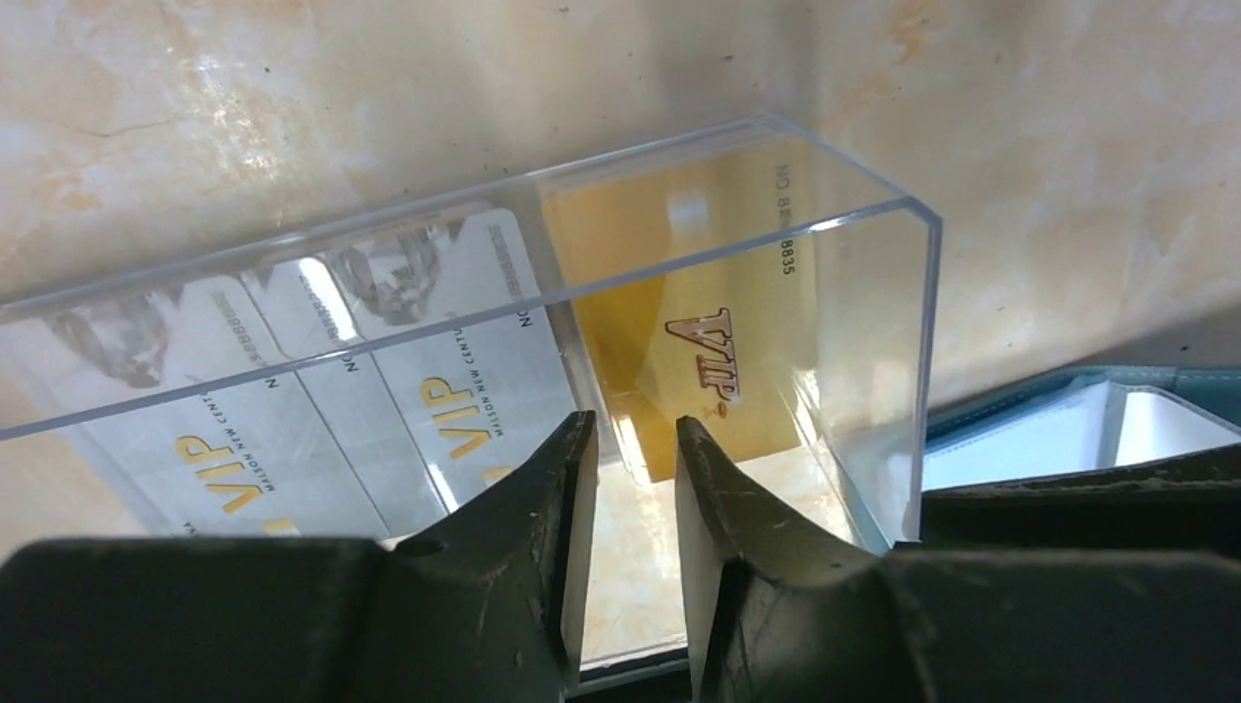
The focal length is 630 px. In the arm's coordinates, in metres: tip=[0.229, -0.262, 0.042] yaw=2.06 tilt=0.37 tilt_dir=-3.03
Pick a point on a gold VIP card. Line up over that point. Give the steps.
Gold VIP card: at (700, 333)
Going straight down, the gripper lands at: (624, 405)
Offset right in the picture ≈ 0.018 m
Offset up in the picture ≈ 0.020 m
Picture right, in the arm's axes = (cos(yaw), sin(yaw)) = (cos(2.06), sin(2.06)) = (-0.470, 0.883)
Picture up, in the arm's axes = (-sin(yaw), cos(yaw)) = (-0.883, -0.470)
Move = offset right * picture right + offset up * picture up = 0.018 * (-0.470, 0.883) + 0.020 * (-0.883, -0.470) = (-0.026, 0.006) m
New position = tip + move = (0.229, -0.262) + (-0.026, 0.006) = (0.203, -0.256) m
Distance to move = sqrt((-0.026)^2 + 0.006^2) = 0.027 m
Lined up before moving (within 0.02 m)? 0.027 >= 0.02, so no
